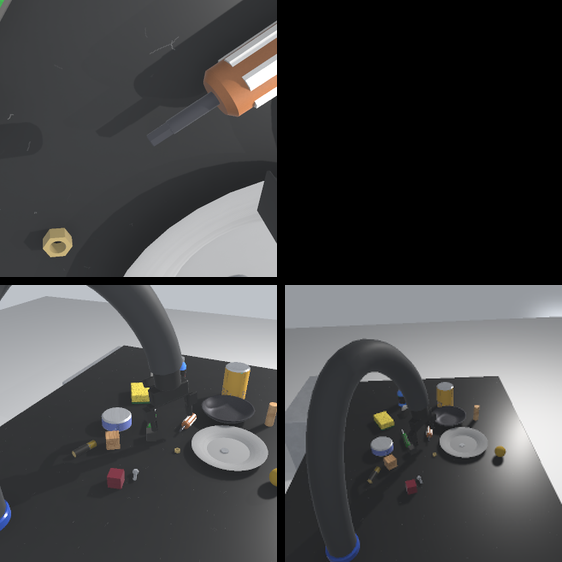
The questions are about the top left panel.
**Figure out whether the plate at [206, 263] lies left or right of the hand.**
Right.

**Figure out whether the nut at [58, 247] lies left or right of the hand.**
Left.

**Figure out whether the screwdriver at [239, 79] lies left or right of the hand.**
Right.

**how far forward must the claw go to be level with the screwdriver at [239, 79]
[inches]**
1.4in.

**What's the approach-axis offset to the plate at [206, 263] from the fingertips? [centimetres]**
5.3cm.

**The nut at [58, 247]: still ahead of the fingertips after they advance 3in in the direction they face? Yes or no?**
No.

